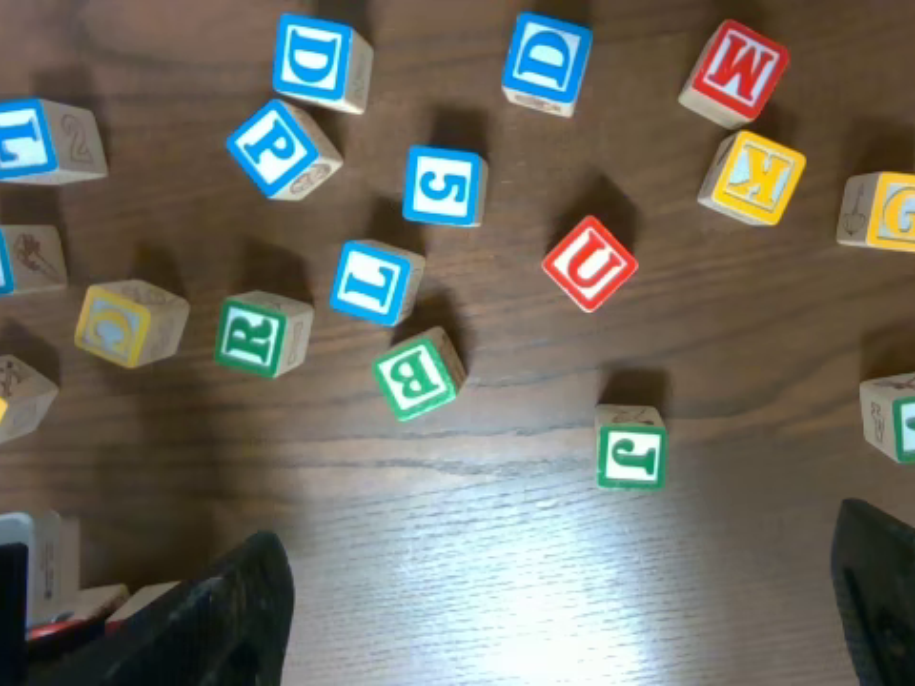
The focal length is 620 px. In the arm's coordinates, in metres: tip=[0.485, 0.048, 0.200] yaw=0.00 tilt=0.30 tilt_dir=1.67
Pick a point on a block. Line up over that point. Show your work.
Block: pixel (134, 315)
Going straight down, the gripper lands at: (556, 356)
Gap right in the picture ≈ -0.185 m
Gap up in the picture ≈ 0.021 m
Picture right, in the arm's axes = (cos(yaw), sin(yaw)) = (cos(0.00), sin(0.00)) = (1.000, 0.000)
Picture up, in the arm's axes = (-sin(yaw), cos(yaw)) = (0.000, 1.000)
Move = gap right × picture right + gap up × picture up = -0.185 × (1.000, 0.000) + 0.021 × (0.000, 1.000) = (-0.185, 0.021) m
Goal = tip + move = (0.485, 0.048) + (-0.185, 0.021) = (0.300, 0.069) m
Distance to move = √((-0.185)² + 0.021²) = 0.186 m
Lined up before moving (within 0.02 m)? 0.186 ≥ 0.02, so no
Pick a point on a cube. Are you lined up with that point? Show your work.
Cube: pixel (914, 412)
Going straight down, the gripper lands at: (556, 356)
Gap right in the picture ≈ 0.156 m
Gap up in the picture ≈ -0.018 m
Picture right, in the arm's axes = (cos(yaw), sin(yaw)) = (cos(0.00), sin(0.00)) = (1.000, 0.000)
Picture up, in the arm's axes = (-sin(yaw), cos(yaw)) = (0.000, 1.000)
Move = gap right × picture right + gap up × picture up = 0.156 × (1.000, 0.000) + (-0.018) × (0.000, 1.000) = (0.156, -0.018) m
Goal = tip + move = (0.485, 0.048) + (0.156, -0.018) = (0.641, 0.030) m
Distance to move = √(0.156² + (-0.018)²) = 0.157 m
Lined up (within 0.02 m)? 0.157 ≥ 0.02, so no
